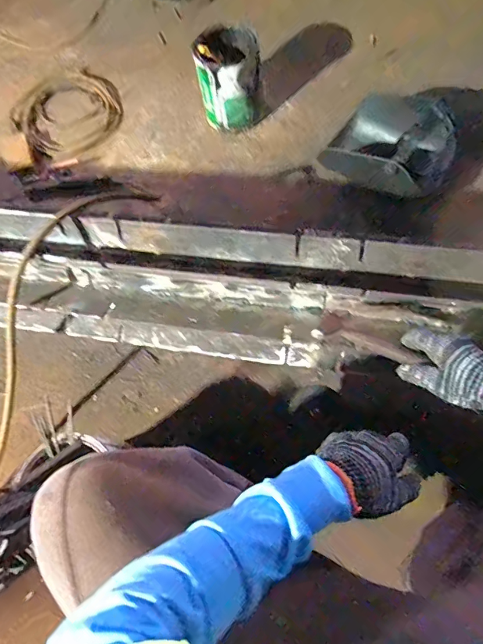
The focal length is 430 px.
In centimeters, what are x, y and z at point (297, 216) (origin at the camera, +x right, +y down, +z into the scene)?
(15.5, -28.9, 117.4)

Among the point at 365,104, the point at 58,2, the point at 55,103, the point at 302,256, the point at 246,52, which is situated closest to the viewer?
the point at 302,256

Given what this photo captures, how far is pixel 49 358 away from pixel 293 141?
87.9cm

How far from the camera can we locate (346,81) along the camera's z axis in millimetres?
1291

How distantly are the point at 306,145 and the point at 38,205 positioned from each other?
2.500ft

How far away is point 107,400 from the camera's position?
0.932 meters

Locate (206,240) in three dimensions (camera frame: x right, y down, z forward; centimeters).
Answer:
(-5.6, -13.2, 69.7)

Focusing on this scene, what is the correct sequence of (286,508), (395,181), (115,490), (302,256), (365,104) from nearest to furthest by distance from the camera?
1. (286,508)
2. (115,490)
3. (302,256)
4. (395,181)
5. (365,104)

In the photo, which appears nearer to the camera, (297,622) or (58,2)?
(297,622)

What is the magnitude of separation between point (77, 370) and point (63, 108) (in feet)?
2.830

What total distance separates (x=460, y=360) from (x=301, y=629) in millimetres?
312

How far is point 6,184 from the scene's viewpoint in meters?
1.287

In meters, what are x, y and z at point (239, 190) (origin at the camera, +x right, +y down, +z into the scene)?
(-0.006, -0.349, 1.140)

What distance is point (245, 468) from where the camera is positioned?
0.900 metres

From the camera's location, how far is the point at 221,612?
323 mm

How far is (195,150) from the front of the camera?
1.214 m

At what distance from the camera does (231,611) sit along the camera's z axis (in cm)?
32.8

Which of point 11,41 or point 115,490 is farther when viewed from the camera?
point 11,41

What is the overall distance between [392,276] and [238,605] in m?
0.497

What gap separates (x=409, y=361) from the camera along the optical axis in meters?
0.537

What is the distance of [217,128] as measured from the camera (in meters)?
1.197

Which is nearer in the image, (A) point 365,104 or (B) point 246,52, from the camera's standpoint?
(A) point 365,104

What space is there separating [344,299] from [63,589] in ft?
1.631
